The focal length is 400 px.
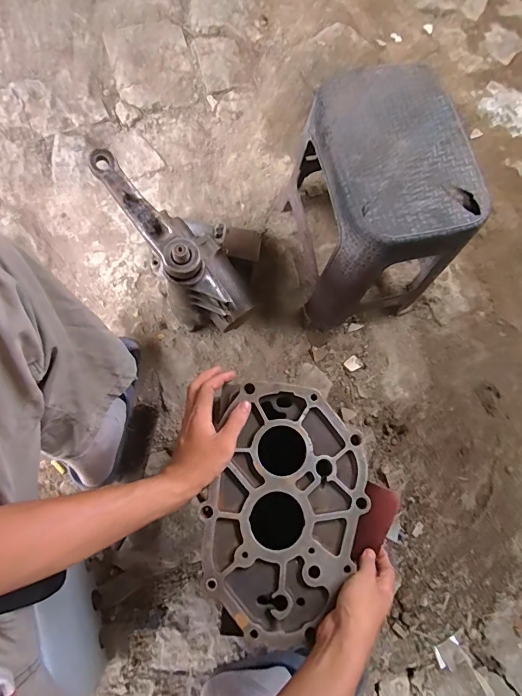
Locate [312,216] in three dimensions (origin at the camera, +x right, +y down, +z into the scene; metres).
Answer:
(0.107, -0.276, 0.833)

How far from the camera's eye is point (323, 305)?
0.72 m

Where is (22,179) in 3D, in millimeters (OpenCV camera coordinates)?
(-478, -336, 796)

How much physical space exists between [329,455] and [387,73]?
0.54 meters

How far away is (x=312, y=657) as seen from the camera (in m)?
0.38

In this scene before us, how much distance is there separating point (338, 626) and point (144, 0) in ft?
4.04

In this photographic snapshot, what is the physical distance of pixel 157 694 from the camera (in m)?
0.59

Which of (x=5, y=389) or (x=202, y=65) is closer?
(x=5, y=389)

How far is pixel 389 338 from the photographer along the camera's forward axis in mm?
785

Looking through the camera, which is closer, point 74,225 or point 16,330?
point 16,330

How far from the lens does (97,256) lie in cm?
78.3

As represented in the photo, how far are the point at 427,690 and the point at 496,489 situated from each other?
0.34 m

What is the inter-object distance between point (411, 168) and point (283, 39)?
2.089 feet

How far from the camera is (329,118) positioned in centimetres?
54.5

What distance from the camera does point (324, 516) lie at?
45.8 centimetres

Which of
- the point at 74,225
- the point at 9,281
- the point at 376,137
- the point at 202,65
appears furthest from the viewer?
the point at 202,65

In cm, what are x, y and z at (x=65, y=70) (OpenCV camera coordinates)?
(-42.3, -60.0, 86.2)

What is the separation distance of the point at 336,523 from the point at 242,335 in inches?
15.89

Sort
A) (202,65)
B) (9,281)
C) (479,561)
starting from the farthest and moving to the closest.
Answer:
(202,65) > (479,561) > (9,281)

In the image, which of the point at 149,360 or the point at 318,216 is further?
the point at 318,216

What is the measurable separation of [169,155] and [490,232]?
69.3cm

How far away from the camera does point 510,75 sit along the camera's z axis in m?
0.93

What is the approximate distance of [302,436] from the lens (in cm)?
47.9
